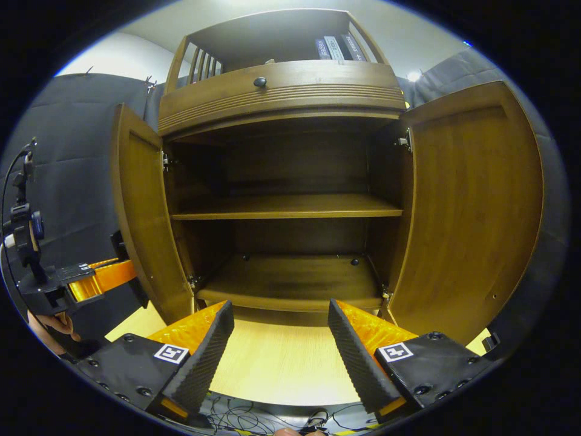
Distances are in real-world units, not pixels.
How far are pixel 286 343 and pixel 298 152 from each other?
68.4cm

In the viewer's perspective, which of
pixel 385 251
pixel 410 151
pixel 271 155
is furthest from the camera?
pixel 271 155

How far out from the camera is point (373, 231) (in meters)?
0.610

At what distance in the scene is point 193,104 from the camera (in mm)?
322

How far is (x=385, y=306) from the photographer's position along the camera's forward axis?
1.297 ft

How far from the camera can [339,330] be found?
106 millimetres

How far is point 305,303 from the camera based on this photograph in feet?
1.585

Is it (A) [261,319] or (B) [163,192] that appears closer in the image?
(B) [163,192]

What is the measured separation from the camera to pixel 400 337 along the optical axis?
0.076 m

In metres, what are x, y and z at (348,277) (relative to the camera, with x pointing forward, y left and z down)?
(0.587, -0.191, 0.217)

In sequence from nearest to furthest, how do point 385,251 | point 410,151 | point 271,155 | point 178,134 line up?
1. point 410,151
2. point 178,134
3. point 385,251
4. point 271,155

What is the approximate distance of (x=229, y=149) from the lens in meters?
0.674

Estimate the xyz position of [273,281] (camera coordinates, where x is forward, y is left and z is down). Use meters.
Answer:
(0.587, 0.052, 0.229)

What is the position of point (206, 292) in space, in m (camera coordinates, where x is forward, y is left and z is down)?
(0.514, 0.258, 0.261)

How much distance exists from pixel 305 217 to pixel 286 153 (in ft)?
1.252

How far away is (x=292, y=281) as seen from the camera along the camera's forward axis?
0.586 metres

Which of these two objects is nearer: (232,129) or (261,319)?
(232,129)

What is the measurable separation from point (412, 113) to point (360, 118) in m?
0.115

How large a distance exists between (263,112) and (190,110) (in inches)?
6.85

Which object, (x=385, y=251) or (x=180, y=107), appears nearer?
(x=180, y=107)

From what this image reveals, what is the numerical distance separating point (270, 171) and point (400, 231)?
0.497 meters

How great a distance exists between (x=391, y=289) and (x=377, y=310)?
131mm

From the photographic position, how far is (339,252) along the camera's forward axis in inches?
29.16
